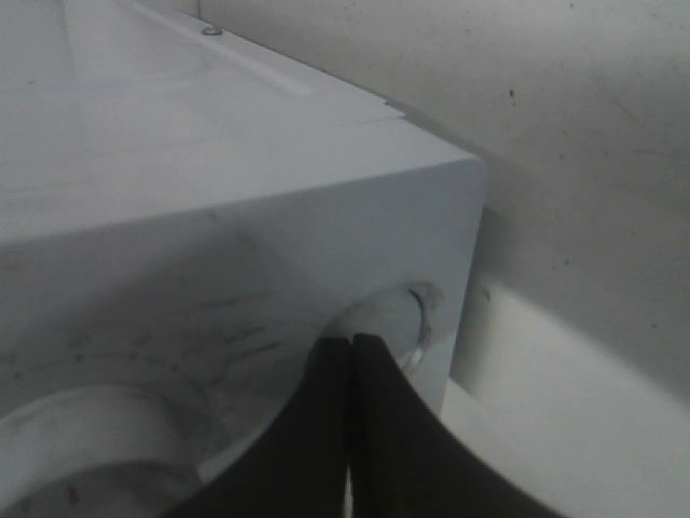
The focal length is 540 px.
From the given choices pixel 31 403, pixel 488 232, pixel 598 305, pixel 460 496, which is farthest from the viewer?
pixel 488 232

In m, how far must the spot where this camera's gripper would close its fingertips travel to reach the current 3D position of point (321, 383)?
0.027

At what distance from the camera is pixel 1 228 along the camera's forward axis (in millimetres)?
75

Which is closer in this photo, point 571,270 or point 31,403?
point 31,403

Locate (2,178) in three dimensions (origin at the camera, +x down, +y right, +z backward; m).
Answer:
(-0.010, -0.056, -0.089)

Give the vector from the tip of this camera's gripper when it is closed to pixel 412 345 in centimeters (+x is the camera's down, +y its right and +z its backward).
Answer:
(-0.6, 1.6, -0.8)

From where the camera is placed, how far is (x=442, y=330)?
5.21 inches

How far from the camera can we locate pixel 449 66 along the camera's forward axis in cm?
14.8

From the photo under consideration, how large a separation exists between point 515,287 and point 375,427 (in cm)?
7.5

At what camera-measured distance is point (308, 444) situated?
7.6 cm

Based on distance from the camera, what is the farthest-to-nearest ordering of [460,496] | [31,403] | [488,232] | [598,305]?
[488,232] → [598,305] → [31,403] → [460,496]

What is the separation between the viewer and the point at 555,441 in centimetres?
14.2

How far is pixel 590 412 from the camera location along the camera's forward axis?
13.0 centimetres

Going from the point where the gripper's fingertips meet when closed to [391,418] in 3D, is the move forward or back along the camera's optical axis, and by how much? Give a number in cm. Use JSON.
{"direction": "back", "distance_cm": 3.7}

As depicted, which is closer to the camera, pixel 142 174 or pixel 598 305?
pixel 142 174

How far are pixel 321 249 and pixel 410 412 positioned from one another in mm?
33

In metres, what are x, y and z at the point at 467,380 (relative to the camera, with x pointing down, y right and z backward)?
(0.044, 0.038, -0.168)

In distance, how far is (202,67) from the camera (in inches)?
6.56

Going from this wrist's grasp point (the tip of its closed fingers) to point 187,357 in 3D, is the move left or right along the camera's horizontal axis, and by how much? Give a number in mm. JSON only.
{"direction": "left", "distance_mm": 28}

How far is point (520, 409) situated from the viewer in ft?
0.494

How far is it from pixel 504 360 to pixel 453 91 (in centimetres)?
7.6

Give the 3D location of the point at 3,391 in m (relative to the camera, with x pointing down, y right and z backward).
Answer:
(0.023, -0.051, -0.081)

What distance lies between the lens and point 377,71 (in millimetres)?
176

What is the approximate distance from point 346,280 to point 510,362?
0.067 metres

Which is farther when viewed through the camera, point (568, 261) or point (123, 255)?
point (568, 261)

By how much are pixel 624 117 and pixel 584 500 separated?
0.095 m

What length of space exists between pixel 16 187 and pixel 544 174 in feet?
0.352
